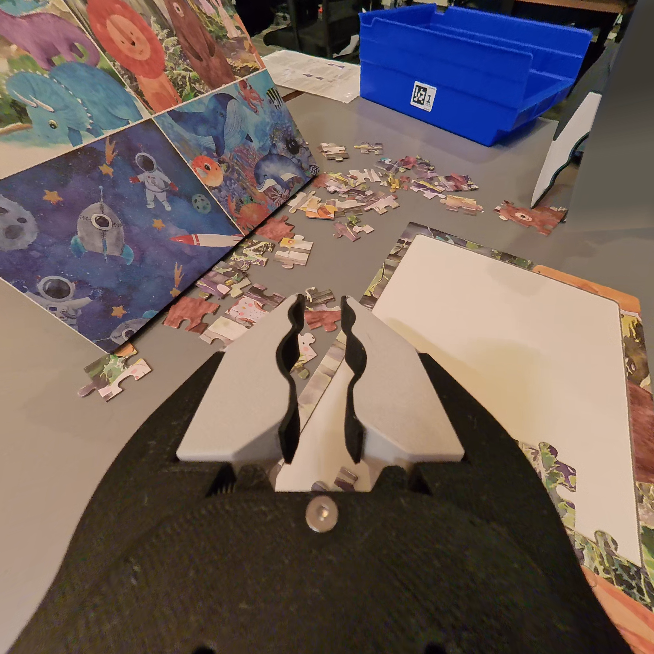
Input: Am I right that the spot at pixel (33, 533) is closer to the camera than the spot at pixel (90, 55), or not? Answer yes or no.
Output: Yes
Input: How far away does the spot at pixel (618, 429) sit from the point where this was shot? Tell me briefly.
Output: Its depth is about 182mm.
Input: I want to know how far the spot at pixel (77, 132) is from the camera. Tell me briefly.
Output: The camera is 184mm from the spot at pixel (77, 132).
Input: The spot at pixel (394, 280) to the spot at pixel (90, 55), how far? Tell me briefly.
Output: Straight line: 275mm.
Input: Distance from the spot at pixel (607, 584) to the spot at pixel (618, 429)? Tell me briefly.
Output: Roughly 92mm.
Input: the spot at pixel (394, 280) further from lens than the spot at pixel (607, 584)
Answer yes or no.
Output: Yes
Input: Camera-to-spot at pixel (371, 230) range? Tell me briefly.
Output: Its depth is about 290mm.
